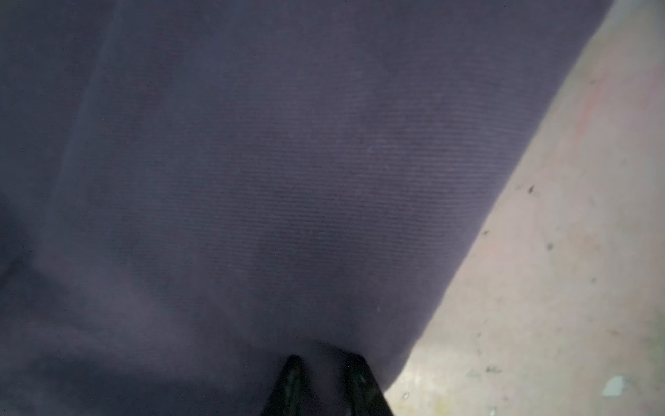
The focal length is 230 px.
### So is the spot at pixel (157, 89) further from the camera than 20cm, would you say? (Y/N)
N

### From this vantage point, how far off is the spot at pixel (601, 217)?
10.1cm

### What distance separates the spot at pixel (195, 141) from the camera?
7.9cm

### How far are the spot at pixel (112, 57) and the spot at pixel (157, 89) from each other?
1.8cm

